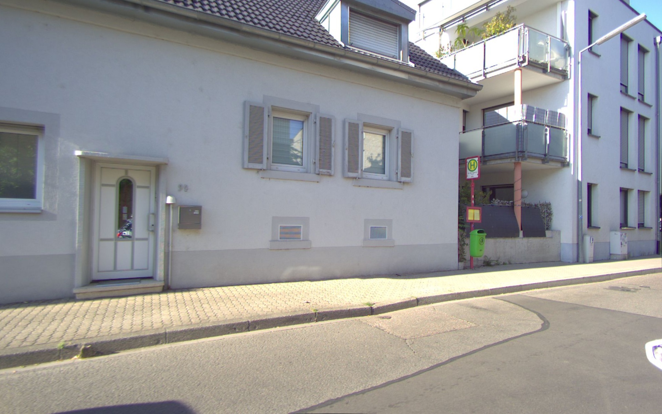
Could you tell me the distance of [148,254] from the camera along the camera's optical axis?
6101mm

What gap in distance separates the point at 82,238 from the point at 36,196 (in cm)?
86

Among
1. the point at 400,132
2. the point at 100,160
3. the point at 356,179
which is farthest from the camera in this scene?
the point at 400,132

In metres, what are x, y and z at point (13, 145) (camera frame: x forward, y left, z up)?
(5.53, 5.21, 1.00)

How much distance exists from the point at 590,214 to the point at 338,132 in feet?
35.7

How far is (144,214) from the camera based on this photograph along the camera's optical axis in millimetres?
6069

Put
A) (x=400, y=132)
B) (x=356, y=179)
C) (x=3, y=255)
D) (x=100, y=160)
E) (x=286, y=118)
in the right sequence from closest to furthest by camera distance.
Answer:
(x=3, y=255) → (x=100, y=160) → (x=286, y=118) → (x=356, y=179) → (x=400, y=132)

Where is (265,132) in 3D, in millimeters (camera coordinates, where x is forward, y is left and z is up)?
(6787, 1363, 1475)

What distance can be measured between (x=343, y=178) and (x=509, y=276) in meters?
4.22

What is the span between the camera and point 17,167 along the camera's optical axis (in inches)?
224

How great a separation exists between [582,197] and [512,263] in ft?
17.6

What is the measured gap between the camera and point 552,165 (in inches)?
476

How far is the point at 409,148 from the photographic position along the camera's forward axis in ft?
27.6

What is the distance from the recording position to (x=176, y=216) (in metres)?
6.04

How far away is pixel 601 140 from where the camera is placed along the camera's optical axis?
1302 cm

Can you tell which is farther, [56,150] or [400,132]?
[400,132]

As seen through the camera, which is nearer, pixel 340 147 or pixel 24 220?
pixel 24 220

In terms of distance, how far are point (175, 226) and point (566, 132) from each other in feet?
41.4

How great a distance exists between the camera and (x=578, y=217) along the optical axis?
12103 mm

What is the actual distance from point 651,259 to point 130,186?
1519 cm

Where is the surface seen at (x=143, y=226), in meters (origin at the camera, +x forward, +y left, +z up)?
(6.05, 3.39, -0.29)

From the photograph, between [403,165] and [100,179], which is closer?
[100,179]

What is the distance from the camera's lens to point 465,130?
12.2 metres
